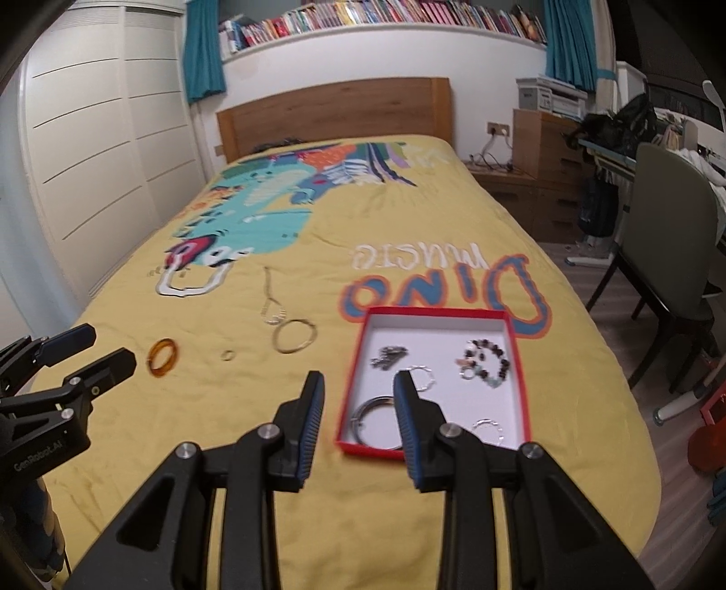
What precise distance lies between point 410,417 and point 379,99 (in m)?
1.827

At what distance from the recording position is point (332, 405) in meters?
0.320

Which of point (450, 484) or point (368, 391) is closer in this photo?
point (450, 484)

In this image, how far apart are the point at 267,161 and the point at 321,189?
0.632 metres

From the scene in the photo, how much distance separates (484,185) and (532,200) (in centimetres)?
32.6

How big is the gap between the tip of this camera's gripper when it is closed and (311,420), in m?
0.047

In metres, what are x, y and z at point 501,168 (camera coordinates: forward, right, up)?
(1.425, 0.890, 0.855)

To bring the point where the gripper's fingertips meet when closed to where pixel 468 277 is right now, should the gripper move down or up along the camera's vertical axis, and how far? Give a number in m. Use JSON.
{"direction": "up", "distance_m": 0.087}

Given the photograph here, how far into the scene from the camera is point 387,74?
127.7 cm

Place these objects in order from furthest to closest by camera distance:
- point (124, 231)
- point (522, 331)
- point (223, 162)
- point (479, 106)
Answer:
point (223, 162)
point (479, 106)
point (124, 231)
point (522, 331)

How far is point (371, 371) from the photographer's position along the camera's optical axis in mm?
356

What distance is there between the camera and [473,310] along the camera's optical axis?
0.368 meters

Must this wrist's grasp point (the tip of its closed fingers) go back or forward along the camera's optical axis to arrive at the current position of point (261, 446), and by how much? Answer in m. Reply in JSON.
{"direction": "back", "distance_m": 0.062}

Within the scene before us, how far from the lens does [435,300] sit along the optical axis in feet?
1.428

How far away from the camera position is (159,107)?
1104mm

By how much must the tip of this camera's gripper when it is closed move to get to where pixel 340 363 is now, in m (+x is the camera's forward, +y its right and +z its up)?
(0.238, -0.026, -0.042)

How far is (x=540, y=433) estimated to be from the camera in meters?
0.247

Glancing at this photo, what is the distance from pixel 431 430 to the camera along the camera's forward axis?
0.079m

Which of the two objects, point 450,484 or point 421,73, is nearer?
point 450,484

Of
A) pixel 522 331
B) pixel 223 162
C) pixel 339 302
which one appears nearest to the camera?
pixel 522 331

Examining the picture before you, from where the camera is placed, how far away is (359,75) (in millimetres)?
1295

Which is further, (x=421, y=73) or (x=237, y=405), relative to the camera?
(x=421, y=73)

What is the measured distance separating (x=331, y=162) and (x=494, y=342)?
1.206 meters

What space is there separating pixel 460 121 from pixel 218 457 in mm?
1968

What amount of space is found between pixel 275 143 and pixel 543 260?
1.716 meters

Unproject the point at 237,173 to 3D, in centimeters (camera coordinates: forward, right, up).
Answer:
(135.2, -69.2, 75.4)

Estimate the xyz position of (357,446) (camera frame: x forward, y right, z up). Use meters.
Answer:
(0.252, -0.001, -0.141)
